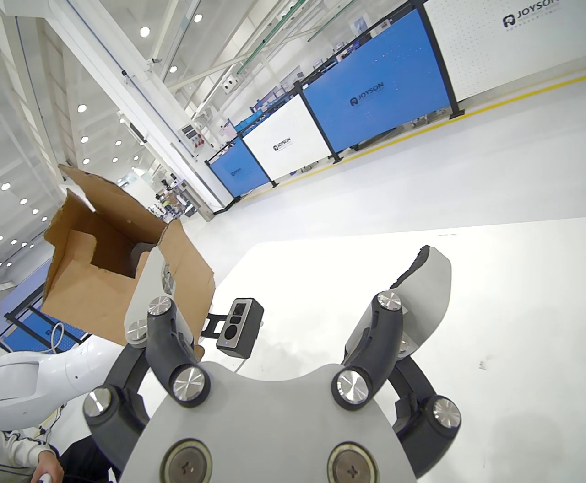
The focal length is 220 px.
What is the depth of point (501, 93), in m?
1.699
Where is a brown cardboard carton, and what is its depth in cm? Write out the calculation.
Pixel: (90, 284)
Opposite edges: (99, 335), (144, 208)
Apparent size = sqrt((144 - 99)^2 + (335 - 208)^2) = 135 px
Actual size ≈ 8.8 cm
Depth = focal length * actual size / apparent size = 220 * 8.8 / 135 = 14.3 cm
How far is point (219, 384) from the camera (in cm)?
6.1
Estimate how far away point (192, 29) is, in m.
3.853
